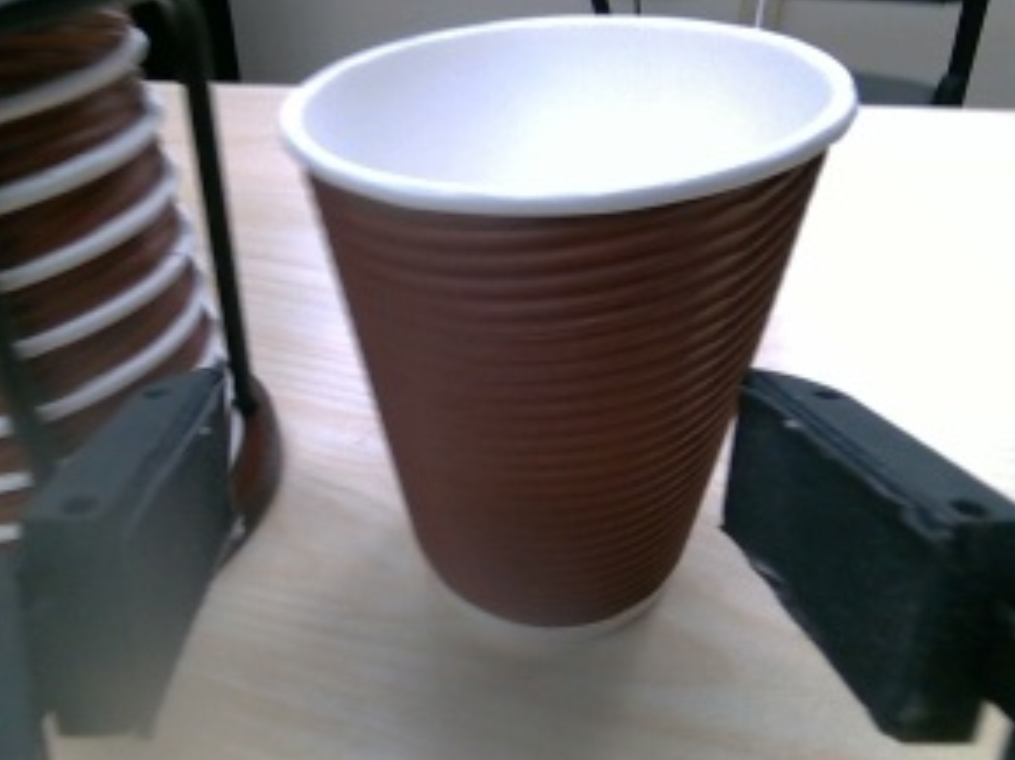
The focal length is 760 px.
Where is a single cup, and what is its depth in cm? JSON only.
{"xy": [565, 302], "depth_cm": 10.7}
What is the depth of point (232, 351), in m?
0.20
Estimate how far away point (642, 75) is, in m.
0.16
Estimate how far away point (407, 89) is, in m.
0.16
